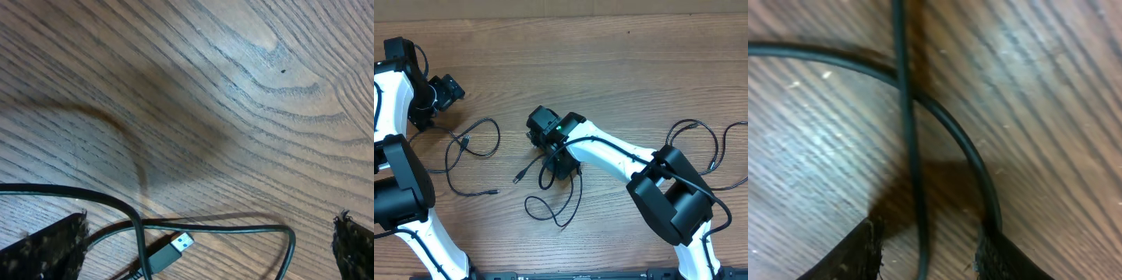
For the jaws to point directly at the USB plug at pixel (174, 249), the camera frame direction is down.
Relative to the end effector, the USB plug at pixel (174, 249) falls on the left.
